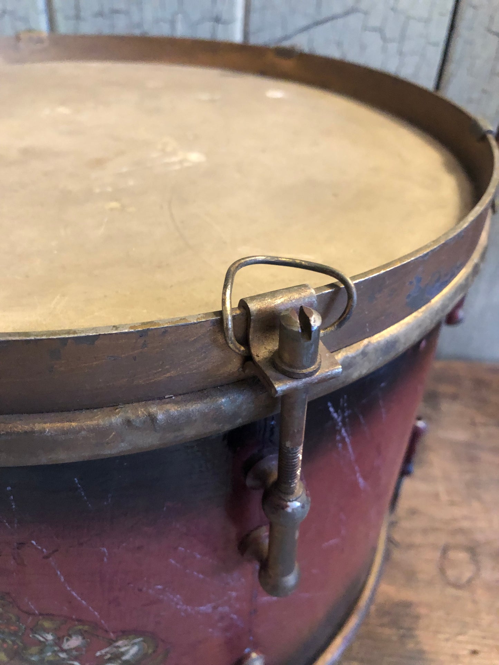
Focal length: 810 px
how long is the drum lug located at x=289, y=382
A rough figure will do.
roughly 9 centimeters

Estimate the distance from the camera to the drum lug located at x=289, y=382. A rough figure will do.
roughly 21 centimeters

